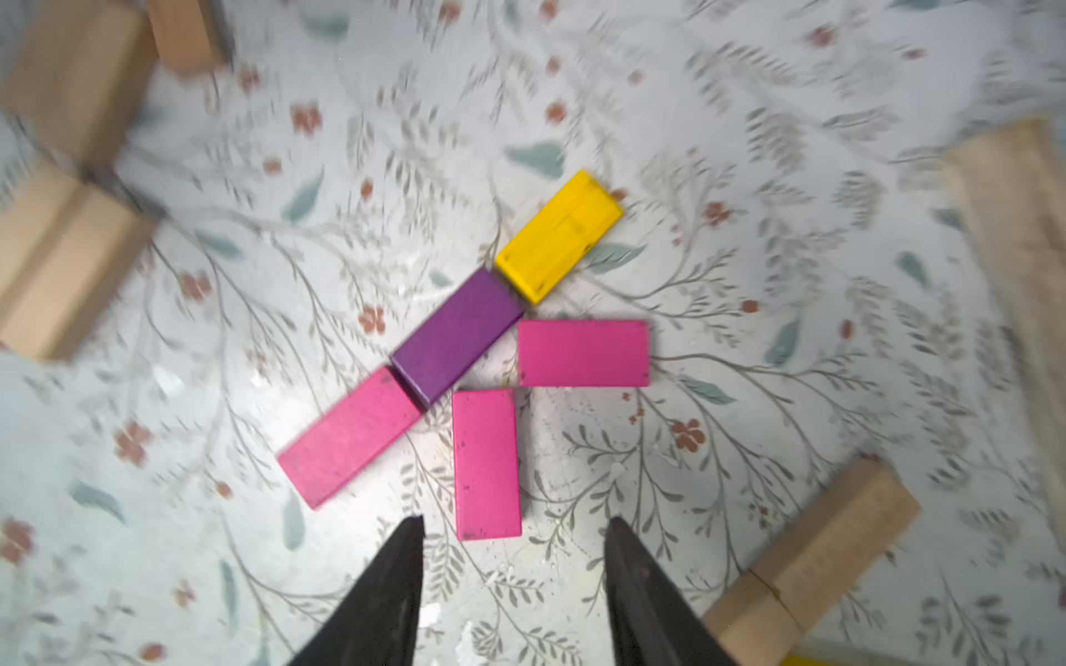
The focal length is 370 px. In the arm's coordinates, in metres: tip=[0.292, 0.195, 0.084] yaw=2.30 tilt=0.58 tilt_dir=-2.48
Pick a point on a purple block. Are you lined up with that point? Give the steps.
Purple block: at (479, 311)
Going straight down, the gripper lands at: (510, 468)
Offset right in the picture ~ -0.015 m
Offset up in the picture ~ 0.066 m
Picture right, in the arm's axes = (cos(yaw), sin(yaw)) = (cos(2.30), sin(2.30)) = (-0.666, 0.746)
Picture up, in the arm's axes = (-sin(yaw), cos(yaw)) = (-0.746, -0.666)
Move = offset right * picture right + offset up * picture up = -0.015 * (-0.666, 0.746) + 0.066 * (-0.746, -0.666) = (-0.039, -0.055) m
Target = tip + move = (0.292, 0.195) + (-0.039, -0.055) = (0.253, 0.140) m
Distance to move = sqrt((-0.039)**2 + (-0.055)**2) = 0.067 m
Lined up (within 0.02 m)? 0.067 >= 0.02, so no
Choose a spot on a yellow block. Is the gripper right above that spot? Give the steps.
Yellow block: at (568, 227)
Going straight down, the gripper lands at: (510, 468)
Offset right in the picture ~ 0.027 m
Offset up in the picture ~ 0.103 m
Picture right, in the arm's axes = (cos(yaw), sin(yaw)) = (cos(2.30), sin(2.30)) = (-0.666, 0.746)
Picture up, in the arm's axes = (-sin(yaw), cos(yaw)) = (-0.746, -0.666)
Move = offset right * picture right + offset up * picture up = 0.027 * (-0.666, 0.746) + 0.103 * (-0.746, -0.666) = (-0.095, -0.048) m
Target = tip + move = (0.292, 0.195) + (-0.095, -0.048) = (0.197, 0.147) m
Distance to move = sqrt((-0.095)**2 + (-0.048)**2) = 0.106 m
Lined up (within 0.02 m)? 0.106 >= 0.02, so no
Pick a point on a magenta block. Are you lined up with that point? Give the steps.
Magenta block: at (483, 410)
Going straight down, the gripper lands at: (510, 468)
Offset right in the picture ~ -0.013 m
Offset up in the picture ~ 0.023 m
Picture right, in the arm's axes = (cos(yaw), sin(yaw)) = (cos(2.30), sin(2.30)) = (-0.666, 0.746)
Picture up, in the arm's axes = (-sin(yaw), cos(yaw)) = (-0.746, -0.666)
Move = offset right * picture right + offset up * picture up = -0.013 * (-0.666, 0.746) + 0.023 * (-0.746, -0.666) = (-0.008, -0.025) m
Target = tip + move = (0.292, 0.195) + (-0.008, -0.025) = (0.284, 0.170) m
Distance to move = sqrt((-0.008)**2 + (-0.025)**2) = 0.026 m
Lined up (within 0.02 m)? 0.026 >= 0.02, so no
